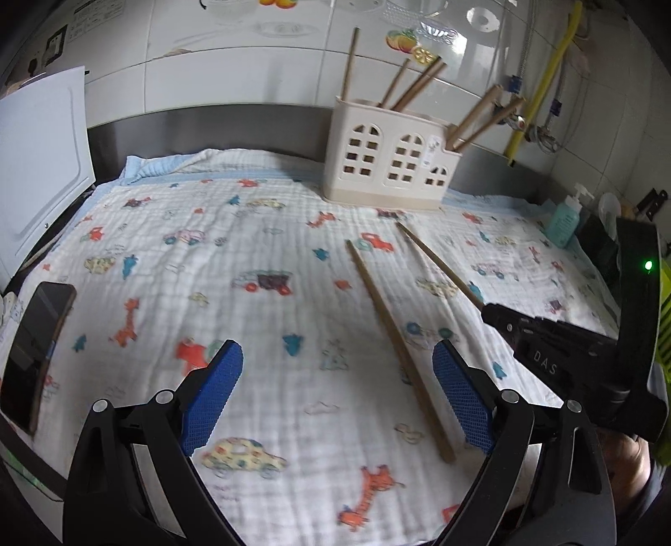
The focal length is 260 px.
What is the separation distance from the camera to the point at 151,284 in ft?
0.632

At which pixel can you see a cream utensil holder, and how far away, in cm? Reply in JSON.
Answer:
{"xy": [389, 167], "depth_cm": 32.0}

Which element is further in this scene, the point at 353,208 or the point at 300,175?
the point at 300,175

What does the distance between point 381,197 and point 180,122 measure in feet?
1.217

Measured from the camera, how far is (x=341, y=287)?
0.771 feet

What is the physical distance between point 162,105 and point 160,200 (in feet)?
0.703

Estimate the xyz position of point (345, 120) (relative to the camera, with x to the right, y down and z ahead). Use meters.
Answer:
(0.008, -0.180, 0.272)

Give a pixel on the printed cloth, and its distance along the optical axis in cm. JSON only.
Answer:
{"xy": [251, 261], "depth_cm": 23.8}

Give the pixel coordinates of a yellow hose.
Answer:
(553, 71)

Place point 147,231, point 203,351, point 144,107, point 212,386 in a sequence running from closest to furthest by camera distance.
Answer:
point 212,386 < point 203,351 < point 147,231 < point 144,107

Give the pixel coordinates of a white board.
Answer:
(37, 167)

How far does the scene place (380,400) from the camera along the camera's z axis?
0.161 meters

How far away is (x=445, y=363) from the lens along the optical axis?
10.0 centimetres

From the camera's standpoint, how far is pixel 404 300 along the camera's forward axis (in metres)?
0.235

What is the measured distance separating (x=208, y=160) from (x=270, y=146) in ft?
0.363

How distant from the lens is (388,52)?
32.2 cm

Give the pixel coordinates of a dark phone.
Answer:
[33,348]

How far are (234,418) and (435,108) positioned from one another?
0.548 meters

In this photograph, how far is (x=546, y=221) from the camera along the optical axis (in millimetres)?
495

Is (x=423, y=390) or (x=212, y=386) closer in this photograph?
(x=212, y=386)

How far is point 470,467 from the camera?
12.4 centimetres

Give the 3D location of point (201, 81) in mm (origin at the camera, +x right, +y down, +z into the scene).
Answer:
(-237, -327, 307)
